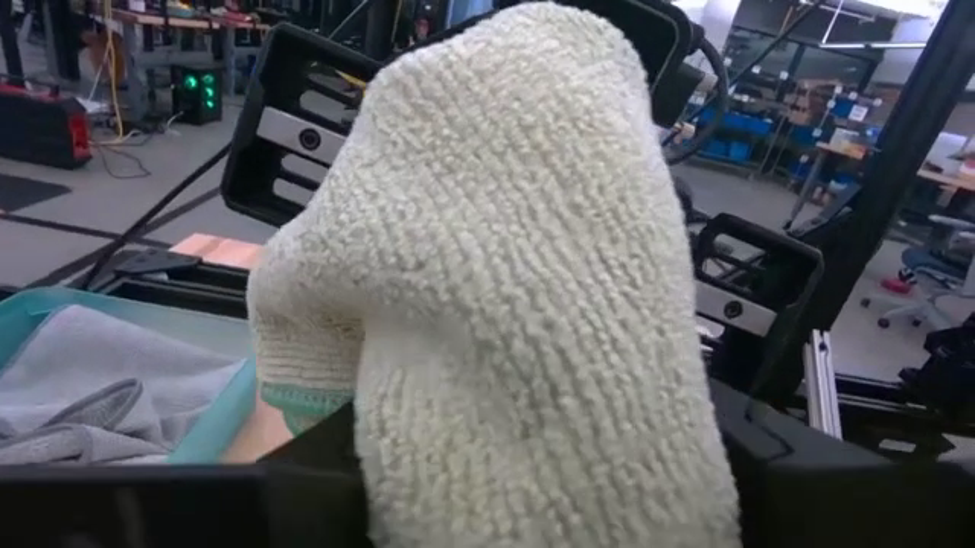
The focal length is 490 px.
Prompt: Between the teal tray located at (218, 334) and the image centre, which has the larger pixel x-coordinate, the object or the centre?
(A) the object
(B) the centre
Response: B

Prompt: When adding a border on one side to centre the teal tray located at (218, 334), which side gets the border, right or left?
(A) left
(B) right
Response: A

